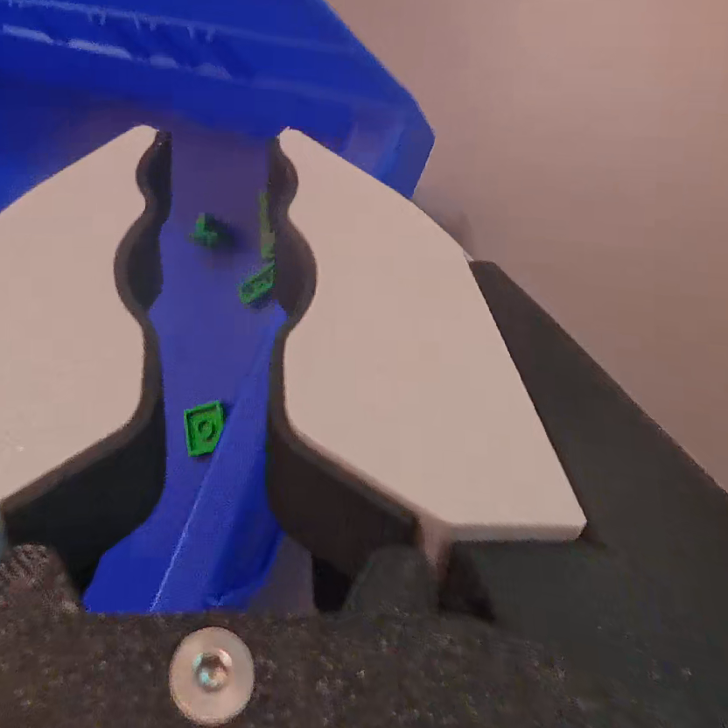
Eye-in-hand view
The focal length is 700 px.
> How much farther from the camera is the point at (385, 60) than the point at (654, 159)? Report lengths in m. Just the number.
0.033
> distance the point at (648, 339) and the point at (385, 60)
Report lengths in m. Just the number.
0.126
> Estimate how far from the lens the point at (143, 23) is. Report lengths in m. Just the number.
0.191
